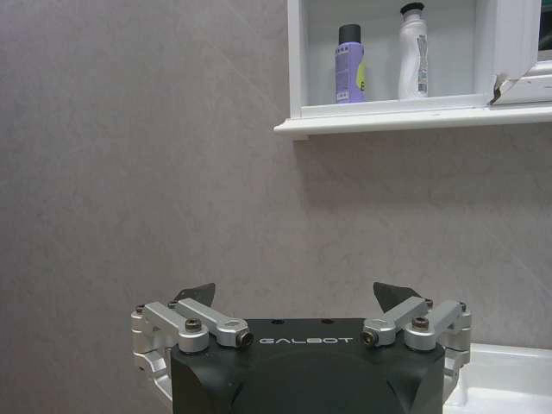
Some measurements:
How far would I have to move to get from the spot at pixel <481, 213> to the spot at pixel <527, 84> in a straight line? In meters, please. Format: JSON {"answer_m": 0.250}
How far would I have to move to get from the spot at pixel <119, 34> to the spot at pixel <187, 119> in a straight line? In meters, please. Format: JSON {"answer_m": 0.193}
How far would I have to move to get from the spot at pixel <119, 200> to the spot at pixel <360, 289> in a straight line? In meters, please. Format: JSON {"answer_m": 0.482}
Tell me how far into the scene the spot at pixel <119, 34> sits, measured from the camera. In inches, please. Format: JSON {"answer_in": 23.2}
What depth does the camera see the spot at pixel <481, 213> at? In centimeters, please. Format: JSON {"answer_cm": 56.1}
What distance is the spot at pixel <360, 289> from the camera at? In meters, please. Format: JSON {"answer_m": 0.630}
